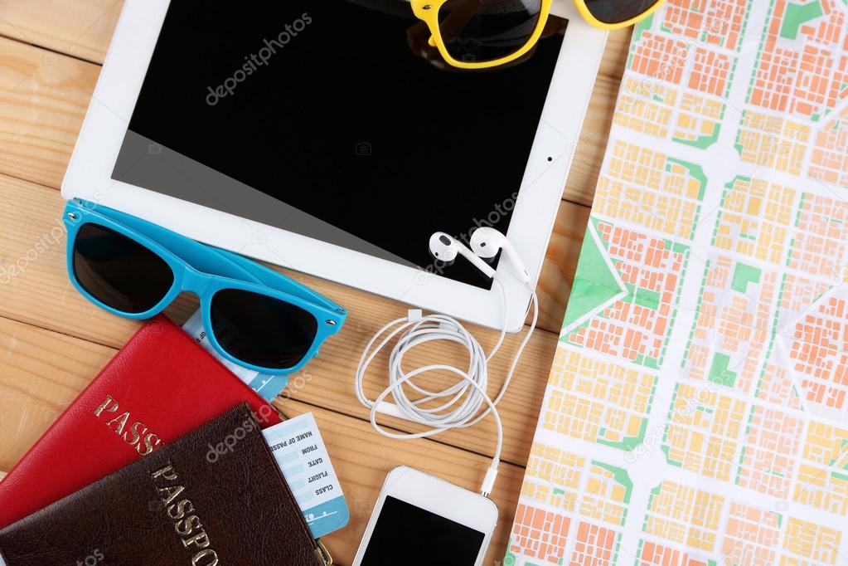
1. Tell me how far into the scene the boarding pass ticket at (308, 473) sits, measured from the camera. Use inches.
Around 18.8 inches.
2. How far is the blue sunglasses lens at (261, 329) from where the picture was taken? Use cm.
Around 48.0 centimeters.
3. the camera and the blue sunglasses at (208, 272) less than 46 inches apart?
Yes.
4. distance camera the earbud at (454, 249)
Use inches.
Around 18.0 inches.
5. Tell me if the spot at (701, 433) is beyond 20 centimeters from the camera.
Yes.
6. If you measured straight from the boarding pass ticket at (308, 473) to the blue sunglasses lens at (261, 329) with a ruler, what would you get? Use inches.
Around 3.1 inches.
